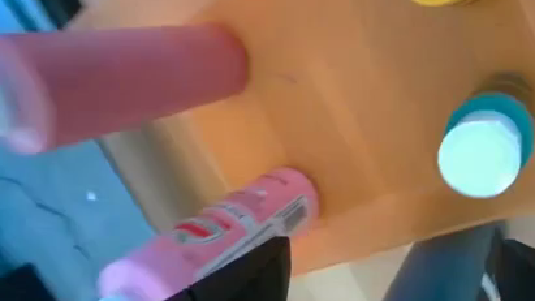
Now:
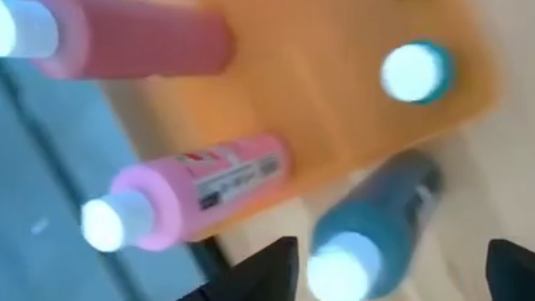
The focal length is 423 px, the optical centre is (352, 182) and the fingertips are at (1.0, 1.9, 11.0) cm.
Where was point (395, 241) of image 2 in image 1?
out of view
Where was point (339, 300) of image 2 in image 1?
out of view
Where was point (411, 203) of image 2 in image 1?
out of view
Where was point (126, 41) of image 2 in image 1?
[105, 95]
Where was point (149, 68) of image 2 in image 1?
[140, 114]
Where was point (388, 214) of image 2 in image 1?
out of view
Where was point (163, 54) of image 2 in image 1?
[156, 92]
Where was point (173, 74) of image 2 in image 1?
[176, 112]
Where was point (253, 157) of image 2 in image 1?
[274, 211]
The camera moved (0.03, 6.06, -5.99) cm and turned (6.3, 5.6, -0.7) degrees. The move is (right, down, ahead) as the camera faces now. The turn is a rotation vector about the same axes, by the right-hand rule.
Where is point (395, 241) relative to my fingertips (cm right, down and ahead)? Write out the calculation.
Match in image 1: out of view, so can't triangulate
Depth by eye ≈ 18.9 cm
Right of the camera = (x - centre x) × depth / focal length = (395 - 352) × 18.9 / 423 = 1.9 cm
Down from the camera = (y - centre y) × depth / focal length = (241 - 182) × 18.9 / 423 = 2.6 cm
From the fingertips = (right, down, depth) - fingertips = (1.9, 2.6, 18.9) - (1.0, 1.9, 11.0) = (0.9, 0.7, 7.9) cm
If I closed now, would that point be between the fingertips? no
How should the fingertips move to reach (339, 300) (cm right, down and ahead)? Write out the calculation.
Match in image 1: out of view, so can't triangulate
Depth by eye ≈ 17.4 cm
Right of the camera = (x - centre x) × depth / focal length = (339 - 352) × 17.4 / 423 = -0.5 cm
Down from the camera = (y - centre y) × depth / focal length = (300 - 182) × 17.4 / 423 = 4.9 cm
From the fingertips = (right, down, depth) - fingertips = (-0.5, 4.9, 17.4) - (1.0, 1.9, 11.0) = (-1.5, 3.0, 6.4) cm
If I closed now, would that point be between the fingertips? no
